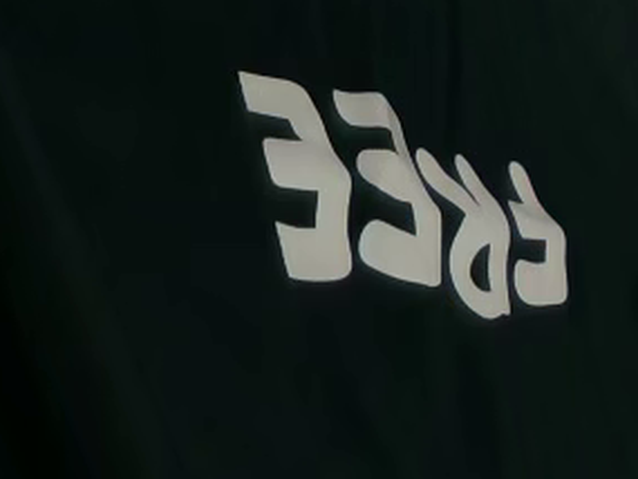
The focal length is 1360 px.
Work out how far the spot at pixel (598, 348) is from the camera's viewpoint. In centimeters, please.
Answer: 42.8 centimeters
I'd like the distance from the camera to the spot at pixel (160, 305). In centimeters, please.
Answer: 26.0 centimeters
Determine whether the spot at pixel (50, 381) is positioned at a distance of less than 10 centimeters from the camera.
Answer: Nope
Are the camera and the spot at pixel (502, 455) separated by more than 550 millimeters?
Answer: Nope
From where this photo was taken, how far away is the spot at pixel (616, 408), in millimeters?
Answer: 422 millimeters
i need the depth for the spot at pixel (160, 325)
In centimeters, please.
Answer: 25.8 centimeters
